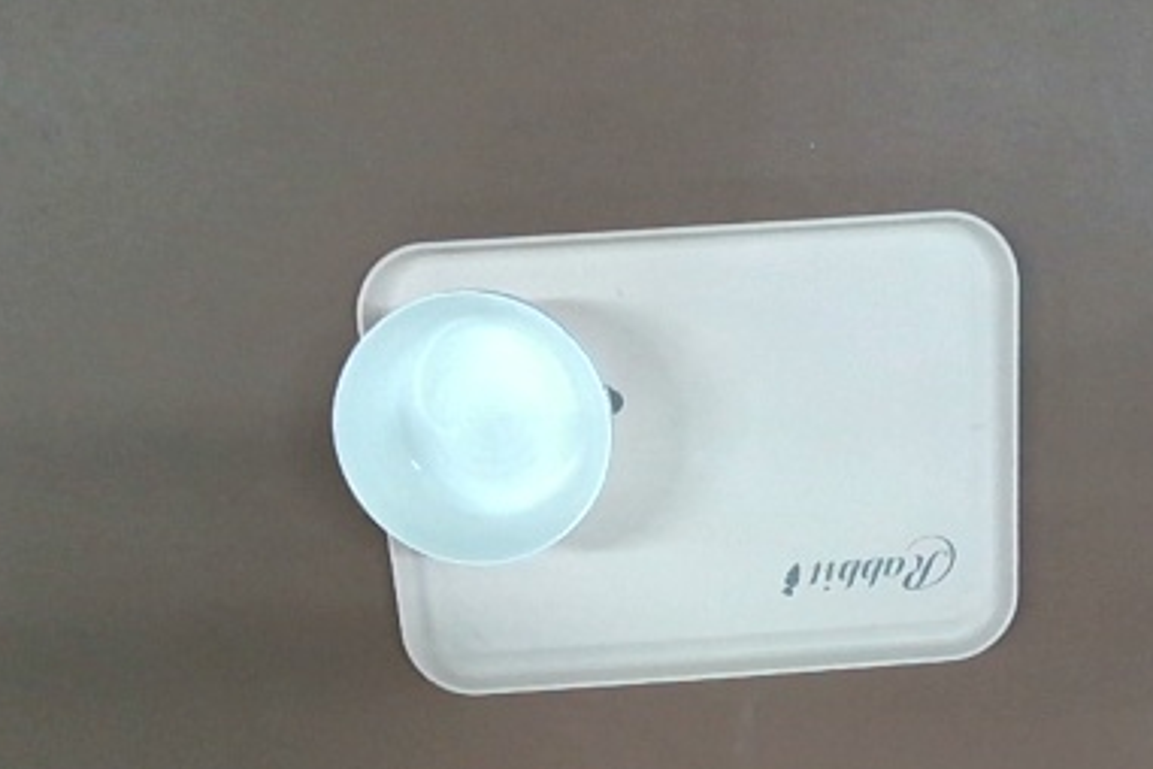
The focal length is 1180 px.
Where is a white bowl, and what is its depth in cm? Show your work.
Position in the image: (473, 410)
Edge pixels: (334, 426), (609, 426)
Size in pixels = 609 - 334 = 275 px
Actual size ≈ 11.9 cm
Distance = focal length * actual size / size in pixels = 1180 * 11.9 / 275 = 51.1 cm
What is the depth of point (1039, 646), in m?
0.606
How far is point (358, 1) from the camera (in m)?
0.511
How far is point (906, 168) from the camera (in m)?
0.540
